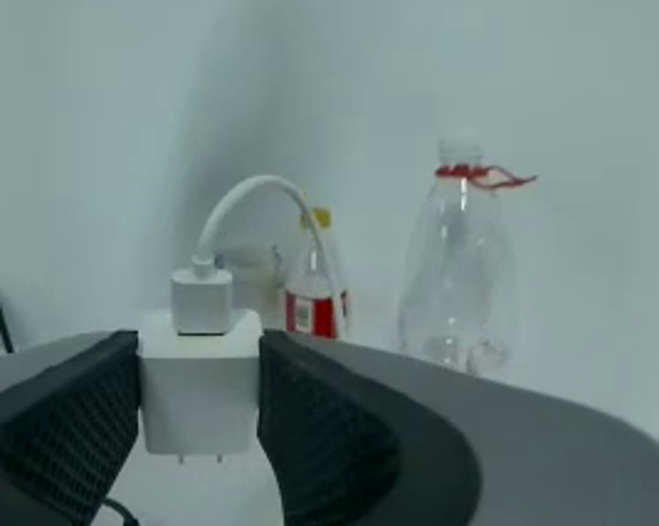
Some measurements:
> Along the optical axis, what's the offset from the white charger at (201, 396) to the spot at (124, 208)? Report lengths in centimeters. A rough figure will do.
44cm farther.
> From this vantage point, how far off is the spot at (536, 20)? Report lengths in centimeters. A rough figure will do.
It's about 26cm away.
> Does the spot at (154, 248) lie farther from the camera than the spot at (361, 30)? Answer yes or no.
yes
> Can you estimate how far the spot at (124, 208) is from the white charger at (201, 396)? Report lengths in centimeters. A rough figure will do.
I'd say 55cm.
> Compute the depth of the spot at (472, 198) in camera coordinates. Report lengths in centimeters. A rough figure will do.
About 28cm from the camera.
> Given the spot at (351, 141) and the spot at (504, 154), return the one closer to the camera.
The spot at (504, 154), I think.
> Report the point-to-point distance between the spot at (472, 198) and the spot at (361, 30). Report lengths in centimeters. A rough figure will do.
roughly 19cm
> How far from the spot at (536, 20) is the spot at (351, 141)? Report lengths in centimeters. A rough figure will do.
About 20cm, straight-line.
